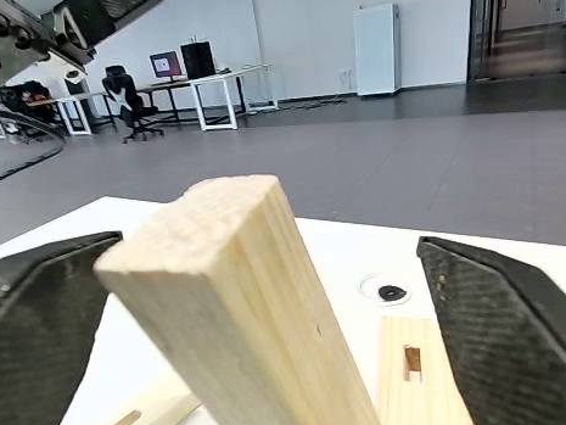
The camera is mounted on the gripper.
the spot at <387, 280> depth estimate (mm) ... 402
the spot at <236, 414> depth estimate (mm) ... 88
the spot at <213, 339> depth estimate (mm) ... 72
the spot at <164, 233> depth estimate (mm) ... 78
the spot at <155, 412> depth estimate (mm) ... 267
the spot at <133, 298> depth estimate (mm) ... 72
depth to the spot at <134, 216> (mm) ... 681
